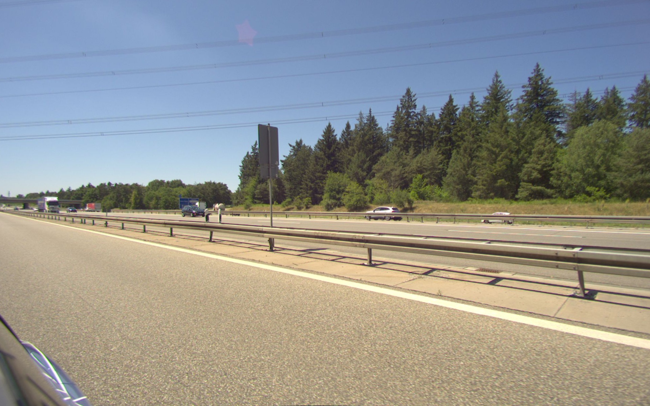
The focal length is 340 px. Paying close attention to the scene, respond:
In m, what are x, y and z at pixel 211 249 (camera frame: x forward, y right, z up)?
(11.47, -3.70, -1.58)

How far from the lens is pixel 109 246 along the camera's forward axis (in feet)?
43.1

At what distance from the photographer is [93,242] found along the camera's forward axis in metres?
14.6

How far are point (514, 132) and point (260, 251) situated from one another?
73.7 meters

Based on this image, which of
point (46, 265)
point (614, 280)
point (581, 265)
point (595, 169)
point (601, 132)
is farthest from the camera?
point (601, 132)

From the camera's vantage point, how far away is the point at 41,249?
11924mm

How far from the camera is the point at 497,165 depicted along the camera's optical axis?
68.4 meters

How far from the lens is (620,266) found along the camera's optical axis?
15.5 feet

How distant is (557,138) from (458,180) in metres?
24.5

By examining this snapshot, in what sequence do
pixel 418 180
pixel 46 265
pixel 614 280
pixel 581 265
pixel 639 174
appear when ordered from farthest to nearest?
pixel 418 180 → pixel 639 174 → pixel 46 265 → pixel 614 280 → pixel 581 265

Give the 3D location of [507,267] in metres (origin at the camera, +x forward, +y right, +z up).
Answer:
(7.75, 4.32, -1.46)

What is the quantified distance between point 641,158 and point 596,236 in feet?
183

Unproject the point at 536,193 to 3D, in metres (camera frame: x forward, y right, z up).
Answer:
(63.10, 40.38, 1.46)

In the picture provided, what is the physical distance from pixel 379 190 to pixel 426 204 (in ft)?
42.2

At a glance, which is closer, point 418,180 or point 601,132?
point 601,132

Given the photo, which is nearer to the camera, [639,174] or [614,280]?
[614,280]

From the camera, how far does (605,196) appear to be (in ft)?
175

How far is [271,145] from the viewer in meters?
11.0

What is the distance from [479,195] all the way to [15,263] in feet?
246

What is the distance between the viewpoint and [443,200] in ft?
242

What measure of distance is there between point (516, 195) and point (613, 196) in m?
14.1

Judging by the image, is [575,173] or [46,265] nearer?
[46,265]

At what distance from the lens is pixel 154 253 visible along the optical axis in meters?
10.7
